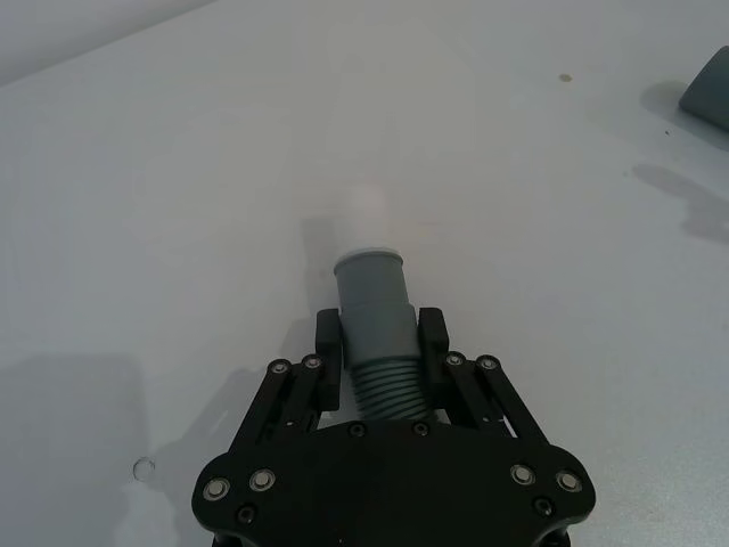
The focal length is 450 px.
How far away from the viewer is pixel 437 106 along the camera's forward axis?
0.801 ft

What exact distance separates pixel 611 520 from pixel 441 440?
0.263ft

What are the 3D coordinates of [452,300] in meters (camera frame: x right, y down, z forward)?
(0.036, 0.010, 0.182)

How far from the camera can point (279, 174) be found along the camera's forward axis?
0.724ft

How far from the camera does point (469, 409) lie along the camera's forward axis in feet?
0.41

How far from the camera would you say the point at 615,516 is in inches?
5.54

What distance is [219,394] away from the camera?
0.17 meters

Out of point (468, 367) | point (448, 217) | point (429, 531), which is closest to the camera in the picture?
point (429, 531)

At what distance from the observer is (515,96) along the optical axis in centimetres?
24.8

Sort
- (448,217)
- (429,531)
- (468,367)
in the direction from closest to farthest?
(429,531) → (468,367) → (448,217)

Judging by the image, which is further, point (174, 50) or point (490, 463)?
point (174, 50)

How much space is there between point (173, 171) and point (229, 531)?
182mm

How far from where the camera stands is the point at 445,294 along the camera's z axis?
0.18m

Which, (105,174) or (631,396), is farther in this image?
(105,174)

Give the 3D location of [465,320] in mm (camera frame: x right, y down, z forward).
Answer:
(40, 18, 177)

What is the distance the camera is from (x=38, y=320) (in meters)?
0.18

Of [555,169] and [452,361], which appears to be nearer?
[452,361]

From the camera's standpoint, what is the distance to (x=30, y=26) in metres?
0.27

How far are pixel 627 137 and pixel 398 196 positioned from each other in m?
0.13

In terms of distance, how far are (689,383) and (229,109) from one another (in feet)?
0.81

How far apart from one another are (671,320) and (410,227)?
0.367 feet

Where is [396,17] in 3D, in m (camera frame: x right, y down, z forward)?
(0.022, -0.166, 0.286)

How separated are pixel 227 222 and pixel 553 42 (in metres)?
0.23
